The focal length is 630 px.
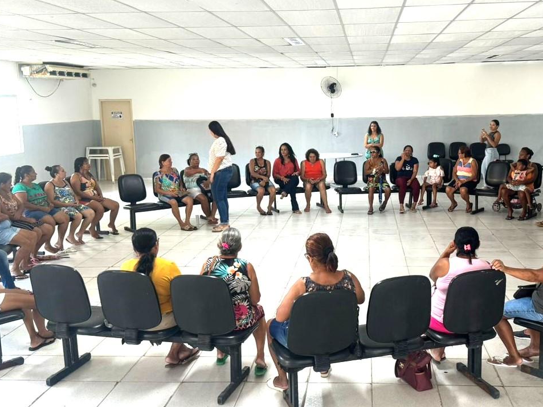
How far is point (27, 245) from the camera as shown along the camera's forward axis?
646 cm

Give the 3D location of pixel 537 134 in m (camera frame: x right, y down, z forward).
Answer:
(5.61, -1.46, 13.05)

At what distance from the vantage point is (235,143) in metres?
14.0

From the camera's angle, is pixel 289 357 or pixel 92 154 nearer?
pixel 289 357

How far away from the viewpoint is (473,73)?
42.9 feet

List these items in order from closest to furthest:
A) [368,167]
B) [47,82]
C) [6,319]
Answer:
[6,319]
[368,167]
[47,82]

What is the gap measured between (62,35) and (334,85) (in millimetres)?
7493

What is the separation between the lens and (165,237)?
8383 mm

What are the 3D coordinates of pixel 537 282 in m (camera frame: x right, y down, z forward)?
(1.53, 0.45, 3.54)

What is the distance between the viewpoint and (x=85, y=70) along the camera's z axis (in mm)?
13460

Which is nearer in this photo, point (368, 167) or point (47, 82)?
point (368, 167)

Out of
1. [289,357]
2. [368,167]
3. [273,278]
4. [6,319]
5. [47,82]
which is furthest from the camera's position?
[47,82]

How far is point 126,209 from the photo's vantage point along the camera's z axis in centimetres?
969

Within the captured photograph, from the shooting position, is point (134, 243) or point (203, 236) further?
point (203, 236)

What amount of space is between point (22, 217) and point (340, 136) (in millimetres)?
8156

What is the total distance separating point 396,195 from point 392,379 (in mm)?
8007

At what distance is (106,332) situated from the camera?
381cm

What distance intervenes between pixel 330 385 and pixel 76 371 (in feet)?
5.39

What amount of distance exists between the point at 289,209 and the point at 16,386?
6.87 meters

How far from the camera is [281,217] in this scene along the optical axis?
9603mm

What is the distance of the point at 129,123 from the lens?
14.5 meters

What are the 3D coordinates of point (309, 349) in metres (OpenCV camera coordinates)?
(0.20, 0.74, 3.19)

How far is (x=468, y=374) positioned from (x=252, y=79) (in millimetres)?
10834
